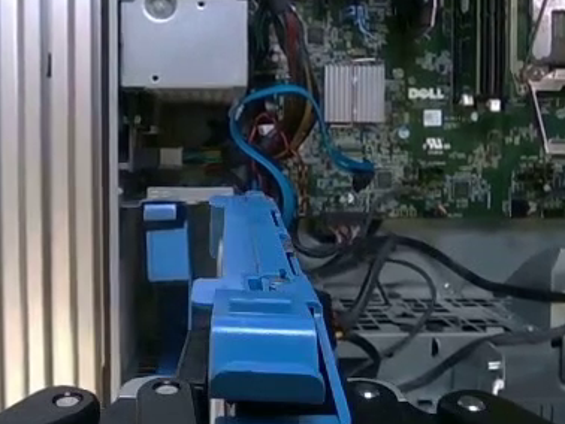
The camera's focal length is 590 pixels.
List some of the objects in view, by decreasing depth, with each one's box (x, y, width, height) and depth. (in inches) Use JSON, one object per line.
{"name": "black cable", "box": [290, 216, 61, 44], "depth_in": 17.2}
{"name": "blue cable", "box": [229, 84, 145, 143], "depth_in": 17.1}
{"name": "black cable", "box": [342, 333, 41, 46], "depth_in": 14.2}

